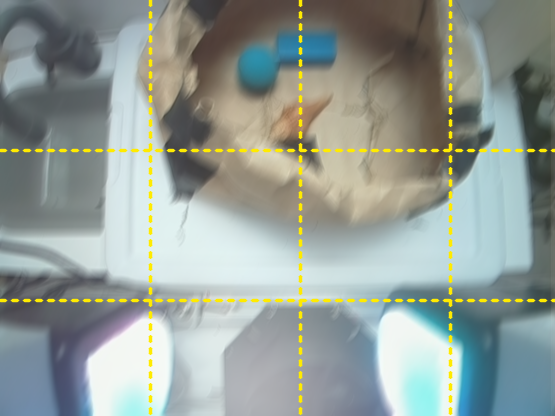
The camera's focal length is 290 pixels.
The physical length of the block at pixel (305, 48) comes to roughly 0.068 m.
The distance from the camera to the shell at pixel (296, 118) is 0.302 m.
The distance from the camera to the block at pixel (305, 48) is 0.317 m.
